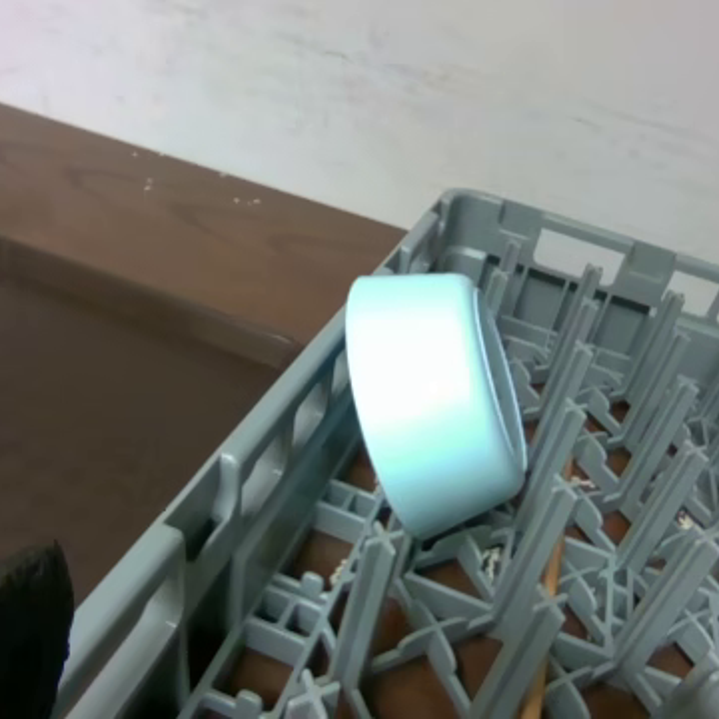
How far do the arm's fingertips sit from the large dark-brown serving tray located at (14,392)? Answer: 12.7 inches
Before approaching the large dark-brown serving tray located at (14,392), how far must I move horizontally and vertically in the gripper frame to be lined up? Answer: left 8.3 inches and down 3.4 inches
